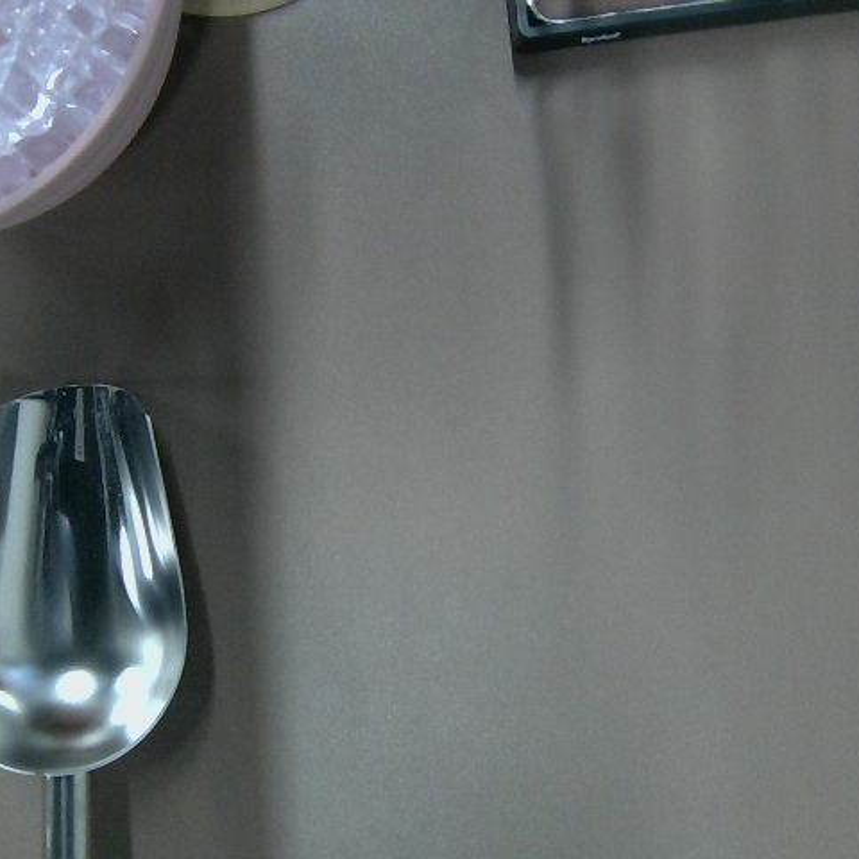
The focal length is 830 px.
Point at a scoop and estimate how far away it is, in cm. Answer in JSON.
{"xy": [59, 627], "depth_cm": 32.2}
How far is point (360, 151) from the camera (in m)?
0.338
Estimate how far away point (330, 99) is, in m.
0.337
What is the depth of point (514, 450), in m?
0.346
